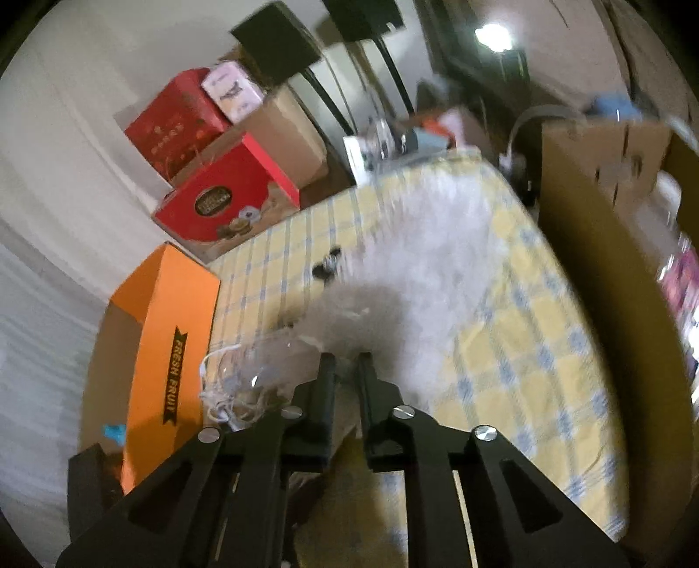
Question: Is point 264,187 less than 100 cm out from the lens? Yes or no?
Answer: yes

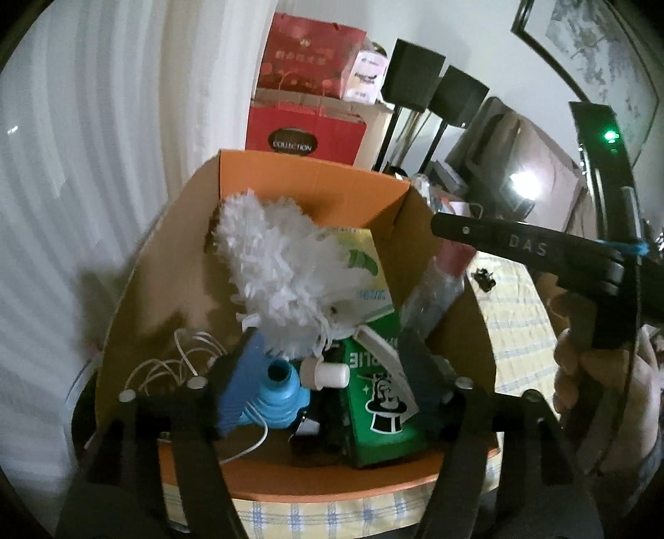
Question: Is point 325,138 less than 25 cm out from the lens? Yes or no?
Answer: no

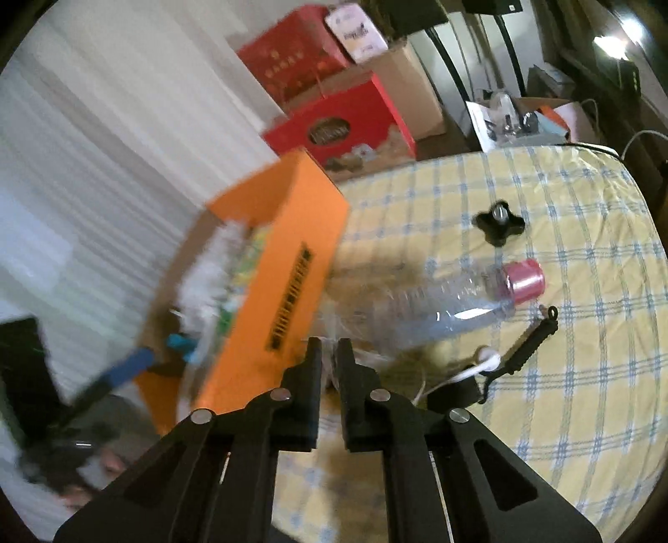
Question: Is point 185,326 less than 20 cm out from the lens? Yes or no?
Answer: no

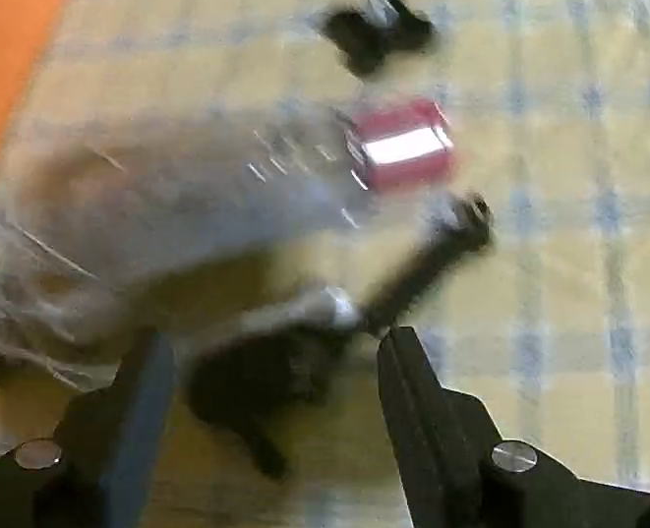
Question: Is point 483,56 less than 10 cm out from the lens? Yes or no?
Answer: no

